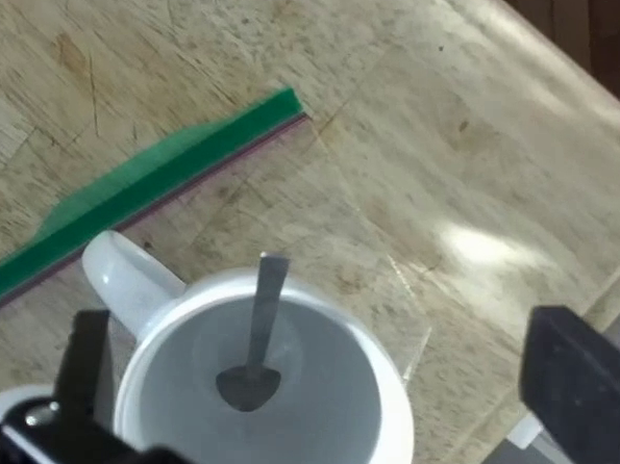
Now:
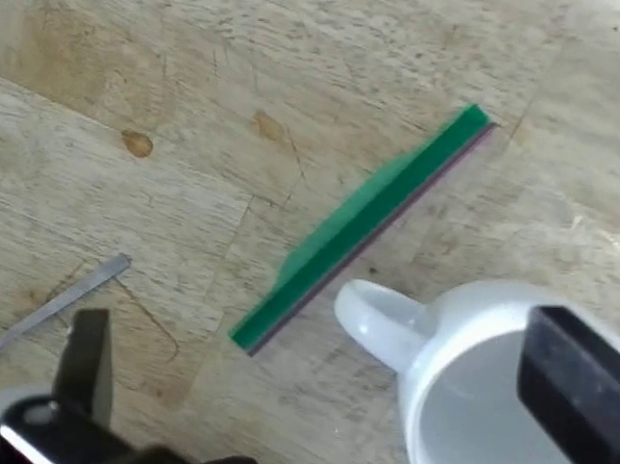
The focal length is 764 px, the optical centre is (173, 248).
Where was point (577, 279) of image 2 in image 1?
[354, 303]
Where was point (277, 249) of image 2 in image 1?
[48, 195]
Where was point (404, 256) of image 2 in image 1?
[184, 236]
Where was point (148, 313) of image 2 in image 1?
out of view
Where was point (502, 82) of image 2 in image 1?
[322, 73]
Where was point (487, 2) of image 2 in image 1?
out of view
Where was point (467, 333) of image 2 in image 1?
[210, 291]
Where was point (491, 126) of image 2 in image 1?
[302, 117]
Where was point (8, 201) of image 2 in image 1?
out of view
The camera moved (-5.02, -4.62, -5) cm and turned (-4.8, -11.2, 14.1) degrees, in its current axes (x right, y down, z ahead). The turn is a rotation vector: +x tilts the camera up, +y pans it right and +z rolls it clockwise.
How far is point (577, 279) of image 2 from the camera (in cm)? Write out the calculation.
Match in image 1: (354, 303)
Lens distortion: small
With the camera's turn undone = (354, 303) rotated by (4.8, 11.2, -14.1) degrees = (521, 173)
Disparity in y = 173 - 279 = -106 px
Pixels from centre = 173 - 248 = -75 px
Depth = (focal length * move down - pixels from centre * move ahead) / disparity = (764 * (-4.62) - (-75) * (-5)) / (-106) = (-3529.68 - 375) / (-106) = -3904.68 / (-106) = 36.8 cm
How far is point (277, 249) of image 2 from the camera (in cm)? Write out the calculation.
Match in image 1: (48, 195)
Lens distortion: small
With the camera's turn undone = (48, 195) rotated by (4.8, 11.2, -14.1) degrees = (180, 146)
Disparity in y = 146 - 249 = -103 px
Pixels from centre = 146 - 248 = -102 px
Depth = (focal length * move down - pixels from centre * move ahead) / disparity = (764 * (-4.62) - (-102) * (-5)) / (-103) = (-3529.68 - 510) / (-103) = -4039.68 / (-103) = 39.2 cm
